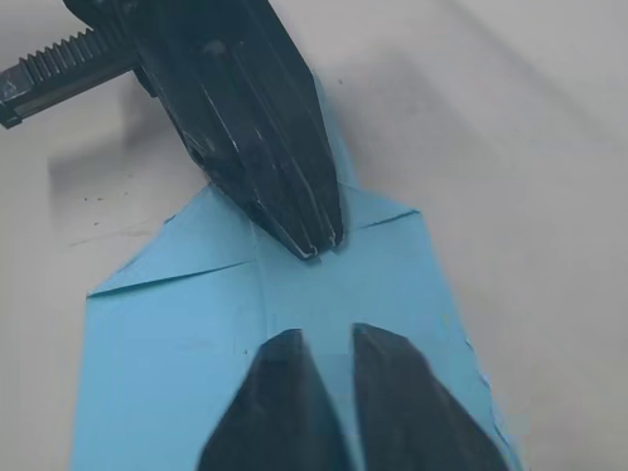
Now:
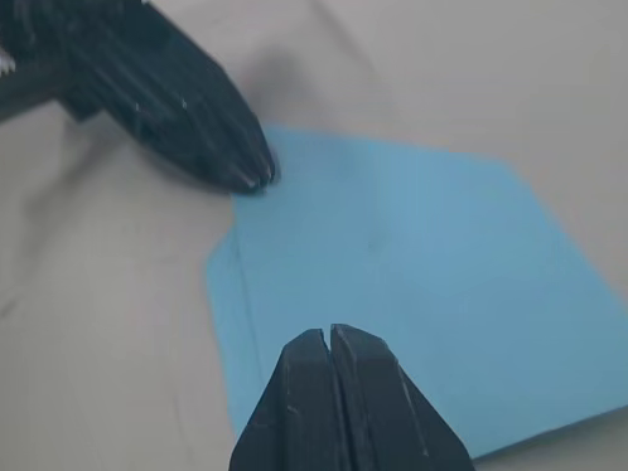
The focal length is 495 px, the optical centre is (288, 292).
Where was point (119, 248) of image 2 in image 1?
[87, 244]
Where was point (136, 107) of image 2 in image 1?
moved
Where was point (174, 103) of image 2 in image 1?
moved
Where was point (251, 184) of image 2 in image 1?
moved
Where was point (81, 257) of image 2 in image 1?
[45, 251]
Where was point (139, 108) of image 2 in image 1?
moved
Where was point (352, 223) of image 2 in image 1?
hidden
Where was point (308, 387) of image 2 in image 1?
moved
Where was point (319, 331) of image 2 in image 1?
moved
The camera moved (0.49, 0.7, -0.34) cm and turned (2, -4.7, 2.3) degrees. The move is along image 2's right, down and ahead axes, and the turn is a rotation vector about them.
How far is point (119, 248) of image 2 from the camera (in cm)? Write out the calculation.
Same point in image 1: (87, 244)
Lens distortion: small
Without the rotation = (87, 244) rotated by (-2, 4.7, -2.3) degrees = (132, 270)
Shift in y = 270 - 248 = 22 px
Pixels from centre = 270 - 292 = -22 px
Depth = (focal length × move down - pixels from centre × move ahead) / shift = (495 × 0.7 - (-22) × (-0.34)) / 22 = (346.5 - 7.48) / 22 = 339.02 / 22 = 15.4 cm
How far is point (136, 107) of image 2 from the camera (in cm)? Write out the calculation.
Same point in image 1: it moved, so can't triangulate
Estimated depth ≈ 15.0 cm
